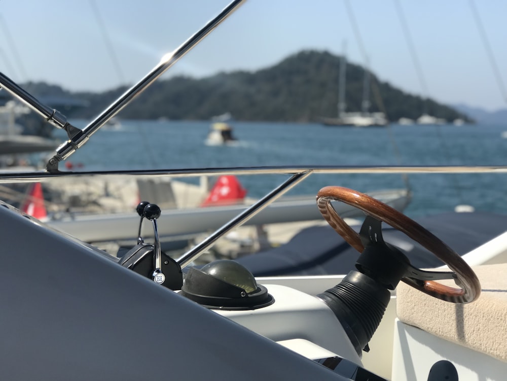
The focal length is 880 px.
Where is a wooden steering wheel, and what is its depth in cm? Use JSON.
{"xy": [411, 232], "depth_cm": 174.0}
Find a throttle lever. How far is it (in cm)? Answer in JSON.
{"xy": [157, 254], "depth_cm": 173.7}
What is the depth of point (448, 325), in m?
1.75
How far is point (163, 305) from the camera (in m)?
1.72
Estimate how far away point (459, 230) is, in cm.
188.8
